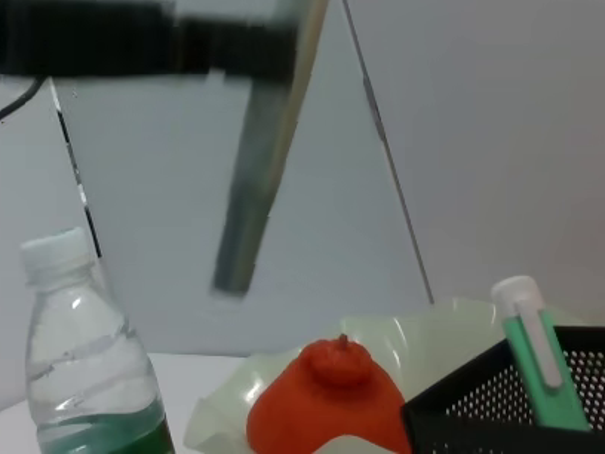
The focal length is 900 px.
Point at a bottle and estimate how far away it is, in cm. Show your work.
Position in the image: (94, 398)
Opposite edges: (26, 365), (137, 337)
Apparent size = √((137 - 26)² + (365 - 337)²) = 114 px
Real size ≈ 5.3 cm
Depth = focal length · real size / apparent size = 900 · 5.3 / 114 = 41.8 cm
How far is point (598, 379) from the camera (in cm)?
30.2
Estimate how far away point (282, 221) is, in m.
0.742
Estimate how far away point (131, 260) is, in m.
0.920
